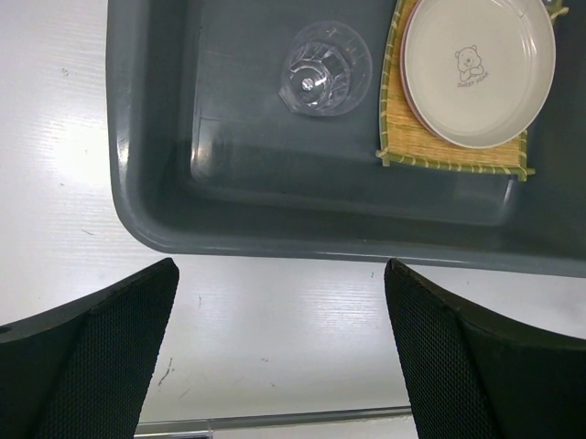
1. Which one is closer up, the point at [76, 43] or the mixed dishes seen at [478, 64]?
The point at [76, 43], it seems.
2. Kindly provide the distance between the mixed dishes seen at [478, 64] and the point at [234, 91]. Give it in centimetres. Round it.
They're about 29cm apart.
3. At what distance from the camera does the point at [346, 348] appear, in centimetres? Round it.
Estimated at 49cm.
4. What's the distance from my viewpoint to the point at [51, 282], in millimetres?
About 397mm.
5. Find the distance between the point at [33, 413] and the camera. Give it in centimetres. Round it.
Close to 7cm.
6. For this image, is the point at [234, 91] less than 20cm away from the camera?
No.
